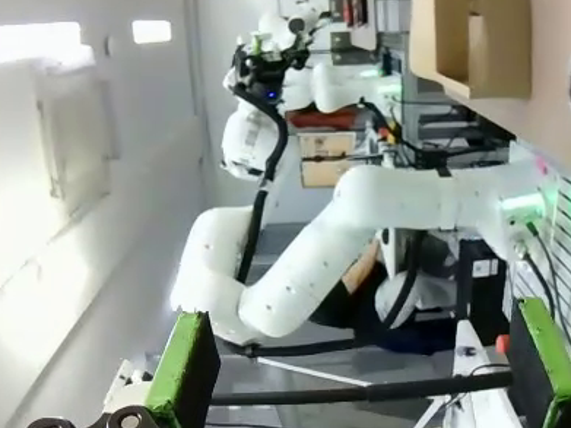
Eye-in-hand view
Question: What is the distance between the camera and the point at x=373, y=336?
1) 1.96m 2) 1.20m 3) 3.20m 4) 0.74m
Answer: 3)

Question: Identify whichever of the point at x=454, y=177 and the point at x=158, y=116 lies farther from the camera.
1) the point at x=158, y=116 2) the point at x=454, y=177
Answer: 1)

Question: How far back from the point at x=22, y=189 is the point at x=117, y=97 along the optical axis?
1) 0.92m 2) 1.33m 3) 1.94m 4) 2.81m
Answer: 2)

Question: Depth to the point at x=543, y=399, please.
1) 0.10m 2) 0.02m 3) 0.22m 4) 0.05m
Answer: 1)

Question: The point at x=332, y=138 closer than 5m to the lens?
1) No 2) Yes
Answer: 2)

